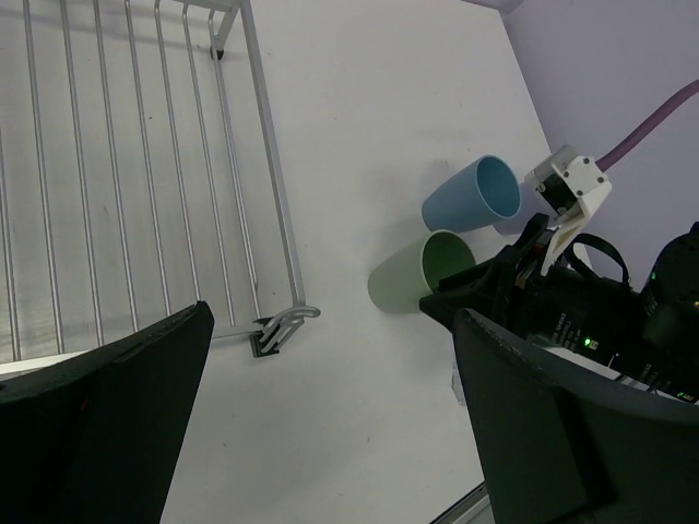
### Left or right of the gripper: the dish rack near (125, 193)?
Left.

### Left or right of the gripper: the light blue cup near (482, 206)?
Right.

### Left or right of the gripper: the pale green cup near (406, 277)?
Right.

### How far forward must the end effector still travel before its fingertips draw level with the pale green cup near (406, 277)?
Around 17.2 cm.

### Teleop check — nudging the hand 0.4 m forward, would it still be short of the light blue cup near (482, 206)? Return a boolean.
False

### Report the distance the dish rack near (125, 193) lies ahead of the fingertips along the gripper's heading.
Around 19.8 cm.

